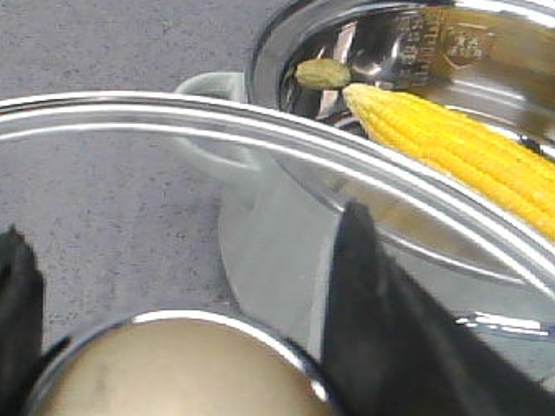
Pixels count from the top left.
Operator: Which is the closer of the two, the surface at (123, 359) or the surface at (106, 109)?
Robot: Going with the surface at (123, 359).
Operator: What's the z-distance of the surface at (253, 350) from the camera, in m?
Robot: The depth is 0.105 m.
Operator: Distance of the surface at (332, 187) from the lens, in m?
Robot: Around 0.220 m.
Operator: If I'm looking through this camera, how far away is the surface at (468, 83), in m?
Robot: Maybe 0.499 m.
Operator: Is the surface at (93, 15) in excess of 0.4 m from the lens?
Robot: yes
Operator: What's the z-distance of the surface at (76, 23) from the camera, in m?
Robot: Maybe 0.641 m.
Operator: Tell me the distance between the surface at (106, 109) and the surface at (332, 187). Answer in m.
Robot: Just about 0.064 m.
